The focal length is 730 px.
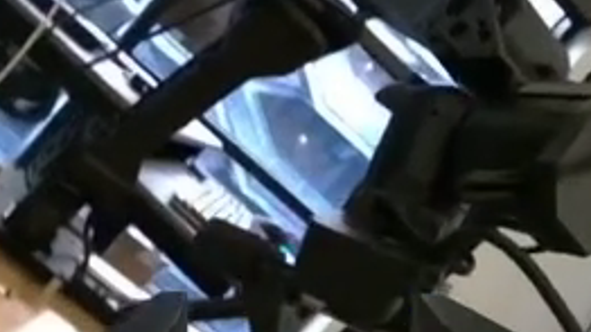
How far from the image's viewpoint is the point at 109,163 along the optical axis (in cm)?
72.3

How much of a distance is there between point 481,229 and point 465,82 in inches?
3.30

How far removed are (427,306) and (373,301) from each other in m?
0.234

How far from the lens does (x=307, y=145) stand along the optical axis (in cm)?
380.2

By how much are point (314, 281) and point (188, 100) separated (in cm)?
37.2

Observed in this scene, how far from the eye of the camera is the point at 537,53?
0.405 meters

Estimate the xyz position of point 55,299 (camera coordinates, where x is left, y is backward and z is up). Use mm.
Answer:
(252, -739, -139)

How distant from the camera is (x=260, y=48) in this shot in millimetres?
629

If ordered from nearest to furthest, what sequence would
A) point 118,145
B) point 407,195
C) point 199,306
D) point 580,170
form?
point 580,170 → point 407,195 → point 118,145 → point 199,306

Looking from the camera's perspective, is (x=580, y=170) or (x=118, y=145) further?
(x=118, y=145)

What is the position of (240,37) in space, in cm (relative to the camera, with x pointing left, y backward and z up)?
(4.8, -62.5, 10.9)

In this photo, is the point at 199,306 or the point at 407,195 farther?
the point at 199,306

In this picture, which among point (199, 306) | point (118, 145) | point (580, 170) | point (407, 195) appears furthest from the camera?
point (199, 306)

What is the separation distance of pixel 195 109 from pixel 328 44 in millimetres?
144

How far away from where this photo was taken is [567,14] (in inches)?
153.11

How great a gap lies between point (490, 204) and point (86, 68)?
3.137ft

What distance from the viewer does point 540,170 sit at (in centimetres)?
32.6

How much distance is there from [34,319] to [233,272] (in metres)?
0.366

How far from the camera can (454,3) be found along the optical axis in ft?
1.358

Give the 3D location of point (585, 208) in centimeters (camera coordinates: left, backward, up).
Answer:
(-12.6, -33.1, -1.9)

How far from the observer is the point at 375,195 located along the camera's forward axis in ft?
1.233

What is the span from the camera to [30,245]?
2.430ft
